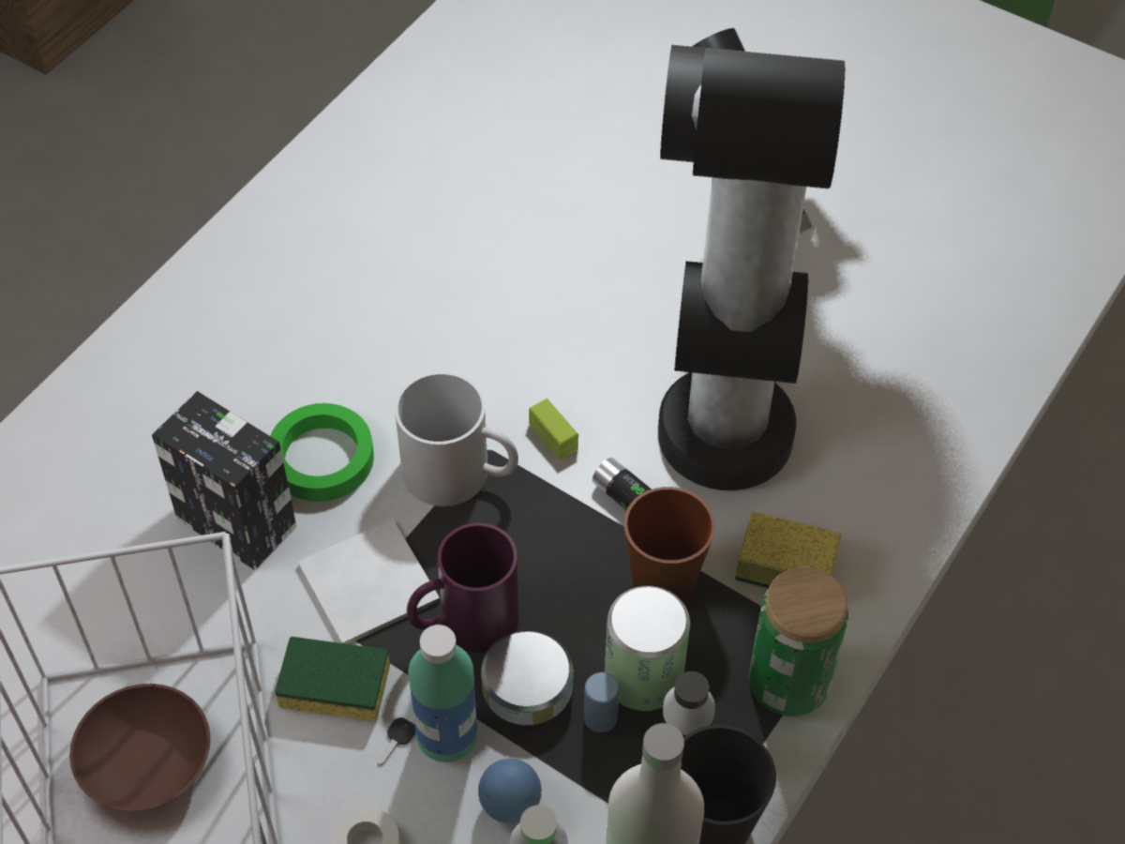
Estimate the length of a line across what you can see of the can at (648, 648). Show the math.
True size ≈ 7.2 cm
Endpoints: (606, 646), (686, 650)
Size in pixels = √((686 - 606)² + (650 - 646)²) = 80 px
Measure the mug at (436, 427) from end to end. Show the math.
True size ≈ 13.1 cm
Endpoints: (409, 382), (476, 493)
Size in pixels = √((476 - 409)² + (493 - 382)²) = 130 px
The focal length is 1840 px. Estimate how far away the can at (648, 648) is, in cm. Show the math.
Distance = focal length · true size / size in pixels = 1840 · 7.2 / 80 = 165.6 cm
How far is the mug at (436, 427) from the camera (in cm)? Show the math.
Distance = focal length · true size / size in pixels = 1840 · 13.1 / 130 = 185.4 cm
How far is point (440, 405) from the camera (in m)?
1.847
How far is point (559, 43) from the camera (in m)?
2.240
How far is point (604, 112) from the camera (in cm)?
217.2
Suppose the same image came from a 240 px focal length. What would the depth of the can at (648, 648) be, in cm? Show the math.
Distance = focal length · true size / size in pixels = 240 · 7.2 / 80 = 21.6 cm
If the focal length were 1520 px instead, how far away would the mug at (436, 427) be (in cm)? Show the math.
Distance = focal length · true size / size in pixels = 1520 · 13.1 / 130 = 153.2 cm
